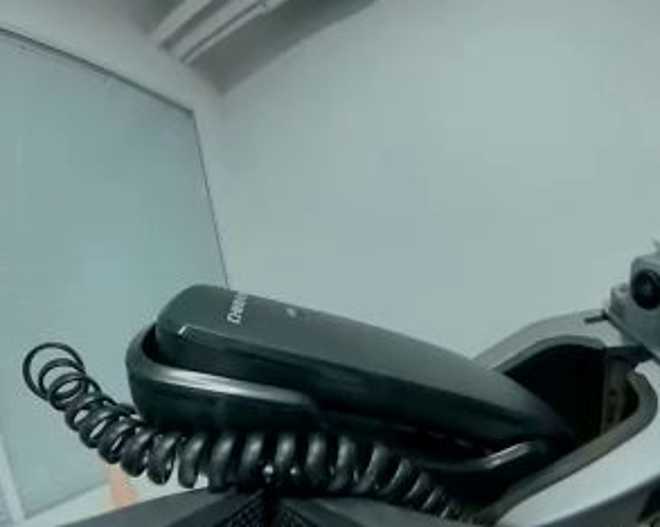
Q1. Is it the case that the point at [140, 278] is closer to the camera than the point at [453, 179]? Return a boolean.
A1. True

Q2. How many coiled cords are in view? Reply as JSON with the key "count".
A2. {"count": 1}

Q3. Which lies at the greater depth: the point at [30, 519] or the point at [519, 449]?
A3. point at [30, 519]

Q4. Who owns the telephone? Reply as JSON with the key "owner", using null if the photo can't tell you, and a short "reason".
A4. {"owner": null, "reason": "The photo doesn't show who owns the telephone."}

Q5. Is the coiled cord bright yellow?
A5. No, the coiled cord is black.

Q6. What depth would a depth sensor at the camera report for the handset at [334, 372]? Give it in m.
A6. 0.10

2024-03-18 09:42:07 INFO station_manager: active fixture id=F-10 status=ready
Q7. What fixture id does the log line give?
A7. F-10

